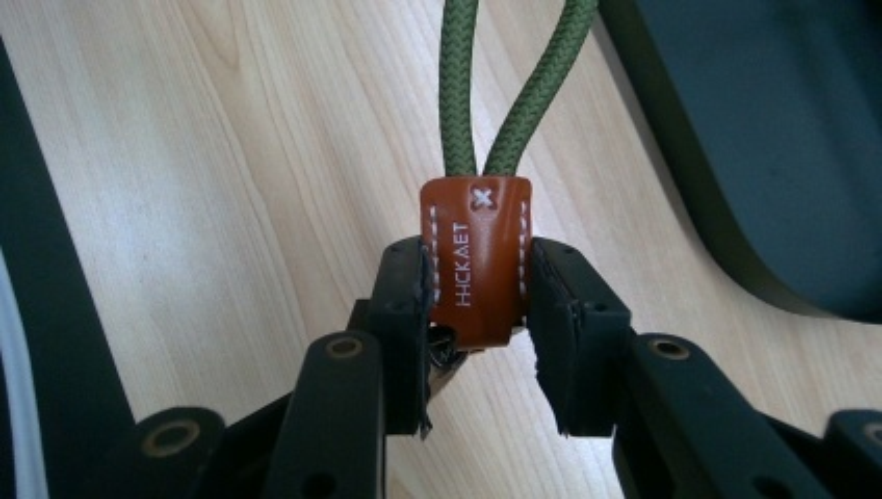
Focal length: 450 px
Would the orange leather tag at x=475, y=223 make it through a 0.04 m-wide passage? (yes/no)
yes
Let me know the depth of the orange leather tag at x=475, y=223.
approximately 9 cm
